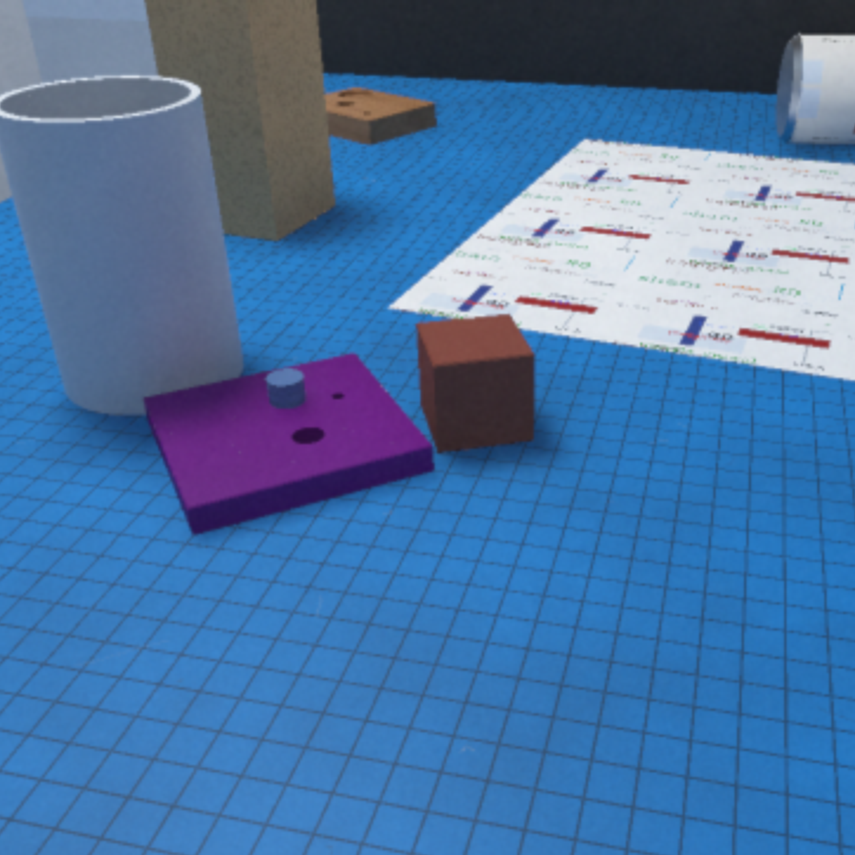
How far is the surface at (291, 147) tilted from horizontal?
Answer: ~90 degrees
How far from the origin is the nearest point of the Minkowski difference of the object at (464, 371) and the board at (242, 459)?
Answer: ~0.5 centimeters
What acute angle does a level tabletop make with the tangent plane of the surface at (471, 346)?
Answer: ~0 degrees
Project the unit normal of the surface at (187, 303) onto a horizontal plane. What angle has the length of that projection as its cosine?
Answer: ~0 degrees
